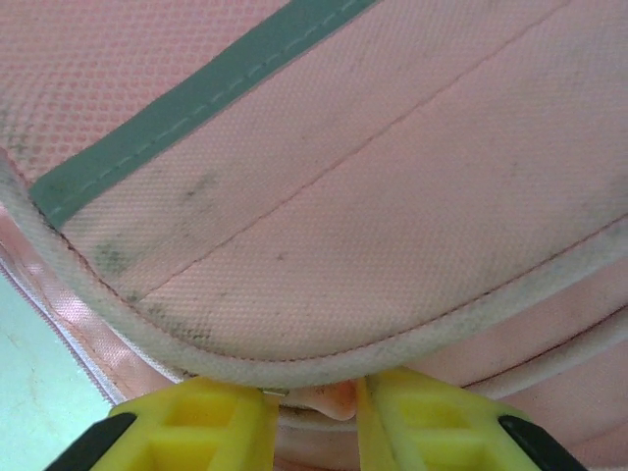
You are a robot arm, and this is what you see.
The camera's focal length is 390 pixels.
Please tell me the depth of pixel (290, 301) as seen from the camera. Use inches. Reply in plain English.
The range from the camera to pixel (290, 301) is 2.6 inches.
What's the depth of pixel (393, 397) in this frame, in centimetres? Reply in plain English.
Pixel (393, 397) lies at roughly 6.7 centimetres from the camera.
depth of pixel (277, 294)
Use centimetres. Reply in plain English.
The depth of pixel (277, 294) is 6.6 centimetres.
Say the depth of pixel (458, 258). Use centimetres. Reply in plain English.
The range from the camera to pixel (458, 258) is 6.6 centimetres.
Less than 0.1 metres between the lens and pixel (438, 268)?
Yes.
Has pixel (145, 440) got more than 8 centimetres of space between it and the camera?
No.
